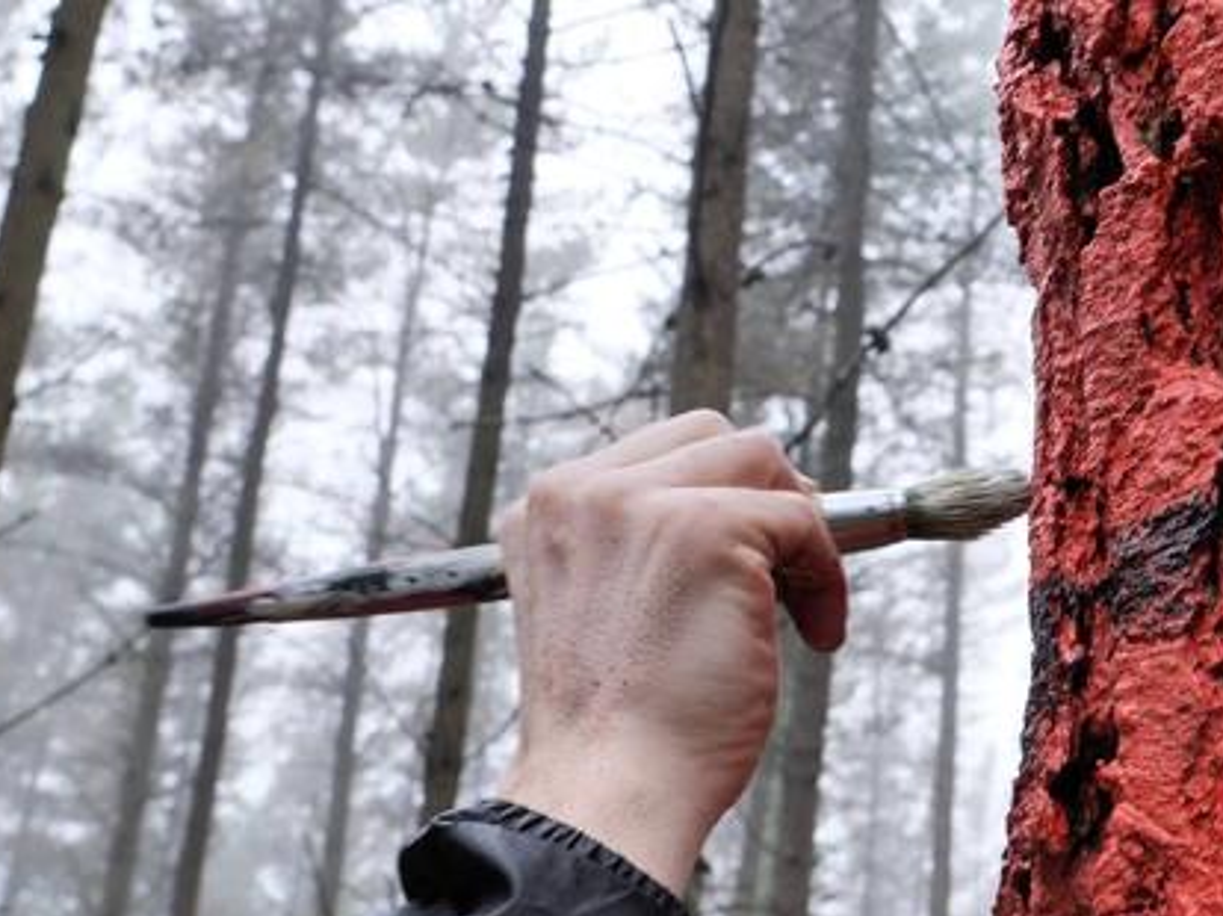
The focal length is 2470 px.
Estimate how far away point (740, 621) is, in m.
0.71
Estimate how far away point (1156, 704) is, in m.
0.64
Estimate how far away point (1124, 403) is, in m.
0.67
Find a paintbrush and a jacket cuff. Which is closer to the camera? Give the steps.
Paintbrush: pixel (491, 583), depth ≈ 81.0 cm
Jacket cuff: pixel (530, 822), depth ≈ 68.1 cm
Depths: 68.1 < 81.0
Answer: jacket cuff
